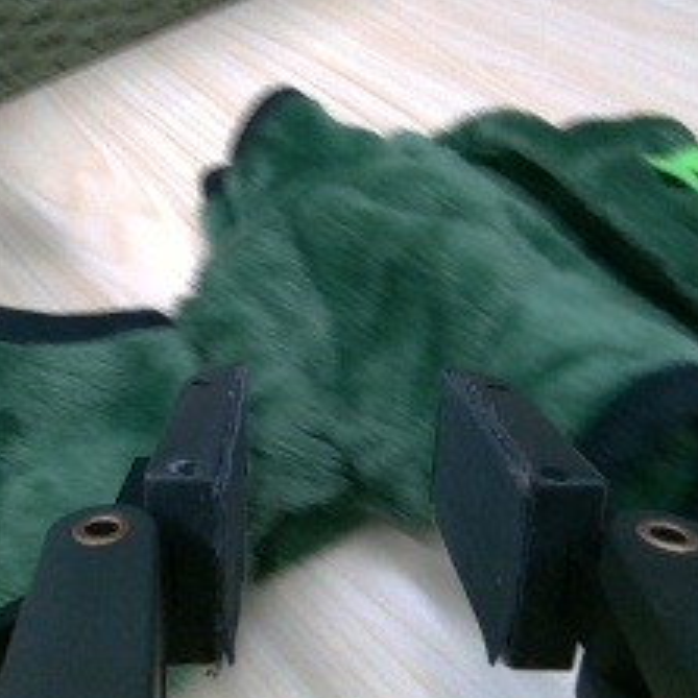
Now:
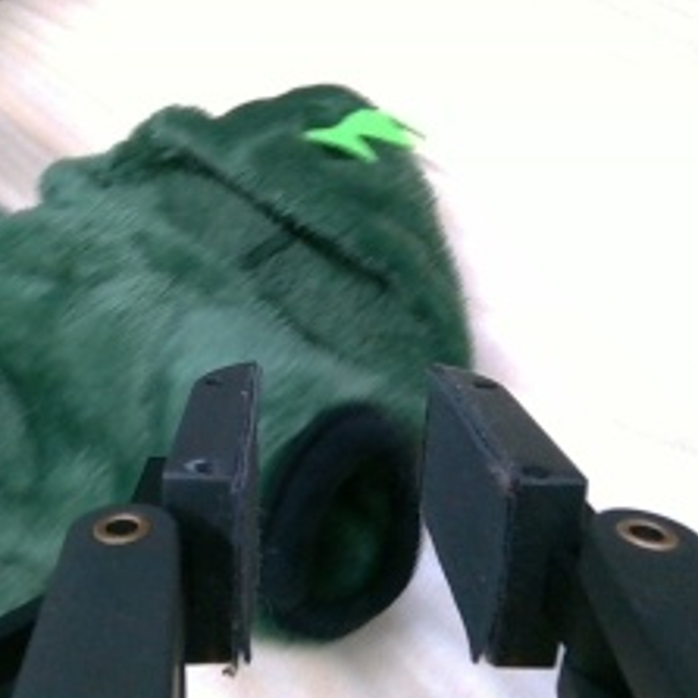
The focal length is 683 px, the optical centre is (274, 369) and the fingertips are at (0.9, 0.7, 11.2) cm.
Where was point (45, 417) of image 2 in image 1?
[349, 328]
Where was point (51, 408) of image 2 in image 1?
[354, 321]
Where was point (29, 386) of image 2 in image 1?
[337, 300]
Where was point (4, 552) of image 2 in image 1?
[314, 429]
